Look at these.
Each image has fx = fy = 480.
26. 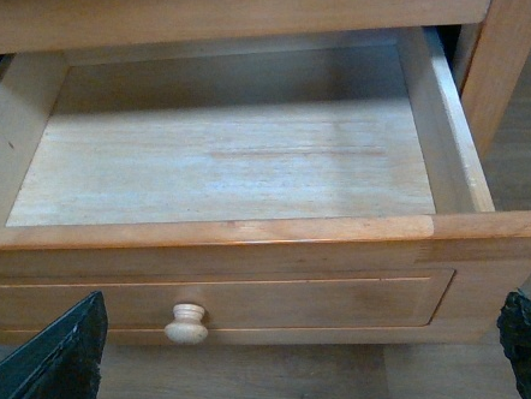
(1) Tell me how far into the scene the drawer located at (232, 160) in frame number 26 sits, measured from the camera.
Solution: 39.0 centimeters
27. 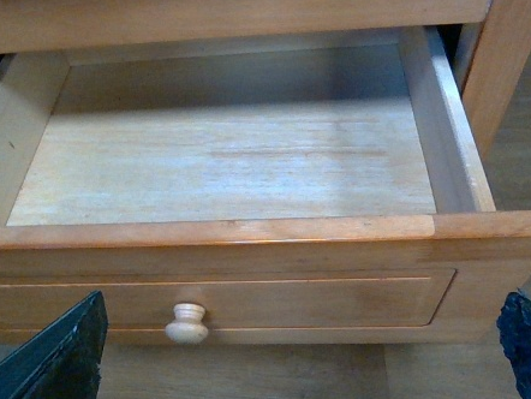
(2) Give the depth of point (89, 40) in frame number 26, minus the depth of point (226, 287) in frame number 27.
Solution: 5.5 centimeters
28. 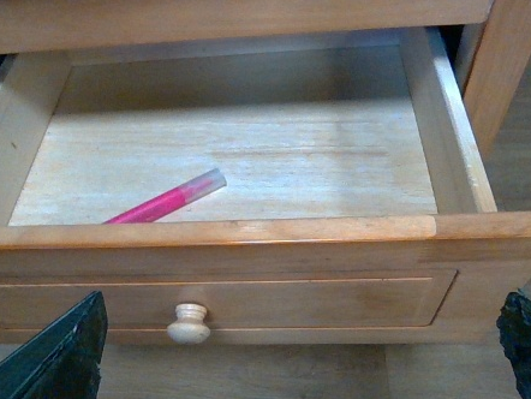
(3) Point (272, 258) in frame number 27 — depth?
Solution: 23.0 centimeters
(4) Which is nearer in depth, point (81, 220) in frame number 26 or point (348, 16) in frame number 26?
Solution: point (348, 16) in frame number 26
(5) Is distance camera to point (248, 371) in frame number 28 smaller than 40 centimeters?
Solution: no
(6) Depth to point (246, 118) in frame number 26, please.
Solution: 41.5 centimeters
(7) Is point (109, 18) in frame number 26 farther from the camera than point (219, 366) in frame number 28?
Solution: no
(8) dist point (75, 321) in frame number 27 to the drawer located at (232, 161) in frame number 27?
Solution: 30.7 centimeters
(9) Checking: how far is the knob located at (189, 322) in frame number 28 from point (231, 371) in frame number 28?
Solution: 33.6 centimeters
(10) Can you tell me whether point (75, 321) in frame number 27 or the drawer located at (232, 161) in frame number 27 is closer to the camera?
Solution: point (75, 321) in frame number 27
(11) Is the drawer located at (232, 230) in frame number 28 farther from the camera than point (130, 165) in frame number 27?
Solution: no
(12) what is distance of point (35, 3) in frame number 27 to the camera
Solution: 28.8 centimeters
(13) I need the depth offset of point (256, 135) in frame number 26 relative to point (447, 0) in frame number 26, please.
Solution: 11.7 centimeters
